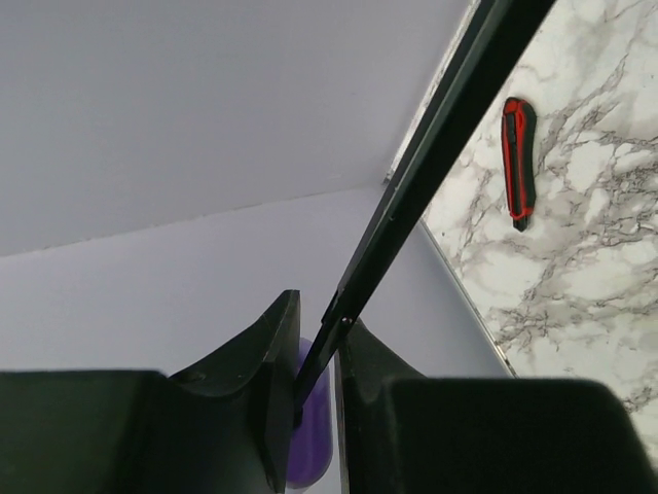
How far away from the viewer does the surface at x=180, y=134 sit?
roughly 50.9 centimeters

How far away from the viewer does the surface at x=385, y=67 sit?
roughly 56.1 centimeters

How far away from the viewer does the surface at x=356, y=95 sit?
roughly 58.2 centimeters

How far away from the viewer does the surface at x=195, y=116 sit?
roughly 49.7 centimeters

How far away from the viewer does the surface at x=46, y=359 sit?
roughly 49.1 centimeters

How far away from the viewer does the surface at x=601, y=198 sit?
roughly 42.0 centimeters

